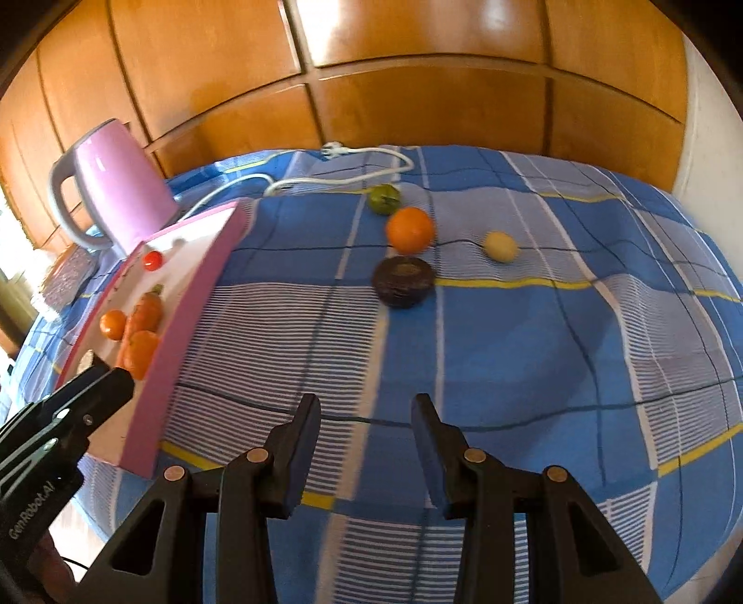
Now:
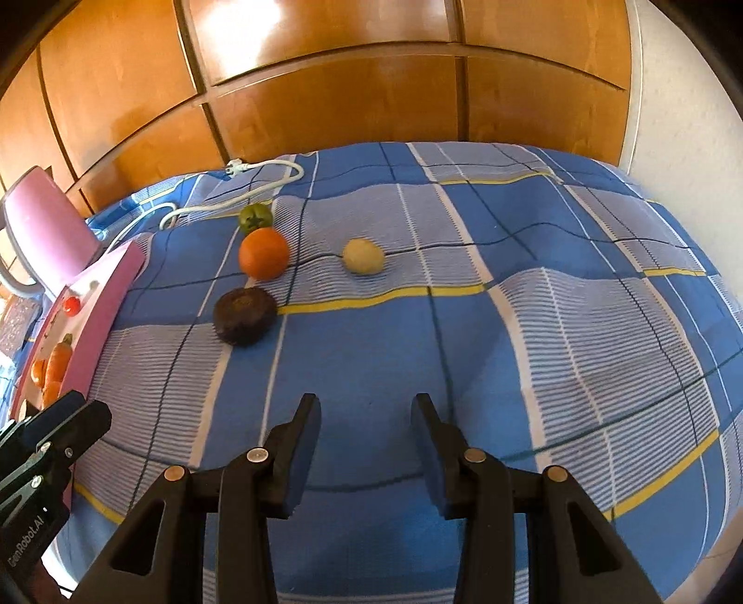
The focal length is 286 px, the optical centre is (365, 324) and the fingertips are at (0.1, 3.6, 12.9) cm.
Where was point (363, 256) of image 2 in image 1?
[503, 246]
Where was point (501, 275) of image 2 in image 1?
[602, 276]
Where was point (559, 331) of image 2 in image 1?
[642, 324]
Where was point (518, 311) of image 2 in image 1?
[620, 303]
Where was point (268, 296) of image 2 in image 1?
[429, 267]
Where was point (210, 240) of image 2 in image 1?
[330, 212]
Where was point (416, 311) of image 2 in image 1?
[546, 296]
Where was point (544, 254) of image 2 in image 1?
[629, 265]
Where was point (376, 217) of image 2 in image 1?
[495, 215]
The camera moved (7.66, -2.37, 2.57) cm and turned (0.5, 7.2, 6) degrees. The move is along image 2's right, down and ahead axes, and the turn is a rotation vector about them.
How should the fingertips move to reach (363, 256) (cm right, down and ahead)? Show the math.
Match in image 1: (503, 246)
Lens distortion: too large to triangulate
Depth ≈ 18.2 cm
Right of the camera = (x - centre x) · depth / focal length = (363 - 365) · 18.2 / 286 = -0.1 cm
Down from the camera = (y - centre y) · depth / focal length = (256 - 324) · 18.2 / 286 = -4.3 cm
From the fingertips = (right, down, depth) - fingertips = (-0.1, -4.3, 18.2) - (0.1, 3.6, 12.9) = (-0.2, -7.9, 5.3) cm
If I closed now, would that point be between the fingertips? no
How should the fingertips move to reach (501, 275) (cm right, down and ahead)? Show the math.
Match in image 1: (602, 276)
Lens distortion: too large to triangulate
Depth ≈ 17.1 cm
Right of the camera ≈ 9.0 cm
Down from the camera ≈ -3.2 cm
From the fingertips = (right, down, depth) - fingertips = (9.0, -3.2, 17.1) - (0.1, 3.6, 12.9) = (8.9, -6.8, 4.2) cm
If I closed now, would that point be between the fingertips? no
